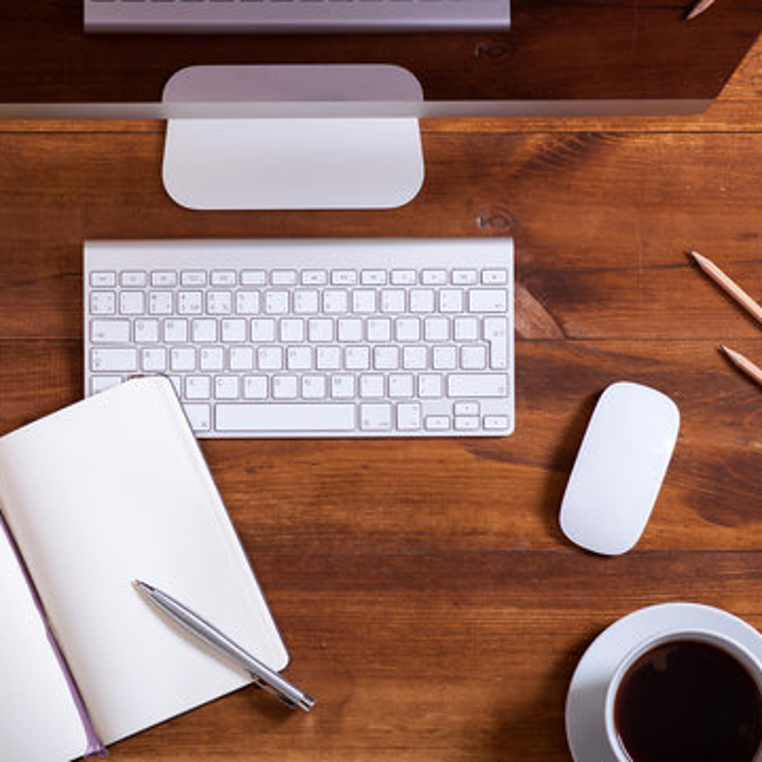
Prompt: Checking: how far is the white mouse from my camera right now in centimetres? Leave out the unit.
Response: 102.6

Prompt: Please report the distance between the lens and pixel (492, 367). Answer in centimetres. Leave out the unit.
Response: 103.5

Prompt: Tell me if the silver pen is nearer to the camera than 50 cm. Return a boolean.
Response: false

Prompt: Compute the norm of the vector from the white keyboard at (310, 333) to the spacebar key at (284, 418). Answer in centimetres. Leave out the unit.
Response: 5.9

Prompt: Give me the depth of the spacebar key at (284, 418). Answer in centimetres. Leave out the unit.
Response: 103.4

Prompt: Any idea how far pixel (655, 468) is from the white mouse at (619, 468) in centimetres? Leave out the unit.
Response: 2.3

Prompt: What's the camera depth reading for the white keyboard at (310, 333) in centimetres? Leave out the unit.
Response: 103.6

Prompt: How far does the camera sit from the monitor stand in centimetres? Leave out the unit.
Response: 103.0

